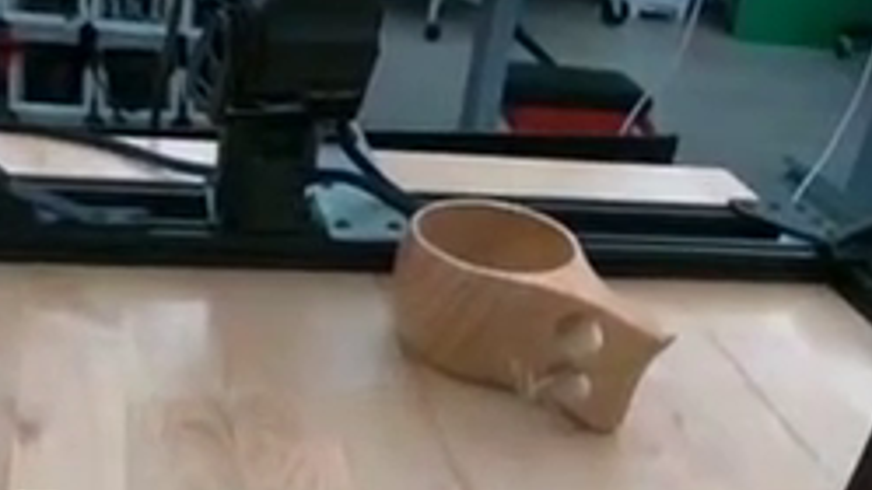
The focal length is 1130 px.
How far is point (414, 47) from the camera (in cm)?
381.4
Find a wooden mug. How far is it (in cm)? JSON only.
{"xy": [513, 320], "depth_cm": 53.3}
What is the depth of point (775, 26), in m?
4.57
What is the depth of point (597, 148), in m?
0.88
